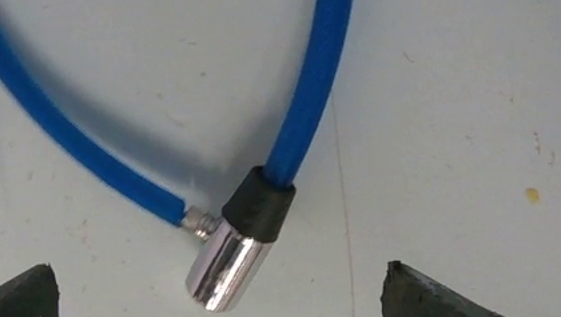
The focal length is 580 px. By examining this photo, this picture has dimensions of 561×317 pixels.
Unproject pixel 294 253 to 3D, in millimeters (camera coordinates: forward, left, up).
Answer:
(239, -5, -40)

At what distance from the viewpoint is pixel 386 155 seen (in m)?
0.22

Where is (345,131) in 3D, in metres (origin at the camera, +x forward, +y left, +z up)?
(0.219, -0.023, 0.009)

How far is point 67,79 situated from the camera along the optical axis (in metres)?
0.25

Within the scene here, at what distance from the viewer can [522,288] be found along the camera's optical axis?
21.7 cm

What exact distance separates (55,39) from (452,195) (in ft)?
0.57

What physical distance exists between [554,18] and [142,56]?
0.15 meters

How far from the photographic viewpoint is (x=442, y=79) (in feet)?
0.67

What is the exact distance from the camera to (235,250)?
0.22 meters

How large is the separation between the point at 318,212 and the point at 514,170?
7.2 centimetres

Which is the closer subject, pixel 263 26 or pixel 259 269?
pixel 263 26

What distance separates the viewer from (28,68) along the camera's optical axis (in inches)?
9.82

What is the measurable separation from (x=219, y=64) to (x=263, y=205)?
0.06 meters

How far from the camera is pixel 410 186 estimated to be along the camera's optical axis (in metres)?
0.22

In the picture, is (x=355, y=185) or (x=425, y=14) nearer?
(x=425, y=14)

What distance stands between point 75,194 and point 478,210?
17.5cm

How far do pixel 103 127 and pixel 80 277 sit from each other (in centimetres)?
8.2

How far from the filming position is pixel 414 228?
0.729 feet

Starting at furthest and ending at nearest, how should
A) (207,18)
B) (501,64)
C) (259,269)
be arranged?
(259,269)
(207,18)
(501,64)

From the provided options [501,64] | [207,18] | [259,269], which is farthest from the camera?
[259,269]

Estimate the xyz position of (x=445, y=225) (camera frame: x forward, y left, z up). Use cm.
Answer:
(21.9, -6.1, -2.5)

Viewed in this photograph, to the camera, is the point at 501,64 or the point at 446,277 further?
the point at 446,277

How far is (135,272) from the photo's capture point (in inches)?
10.48
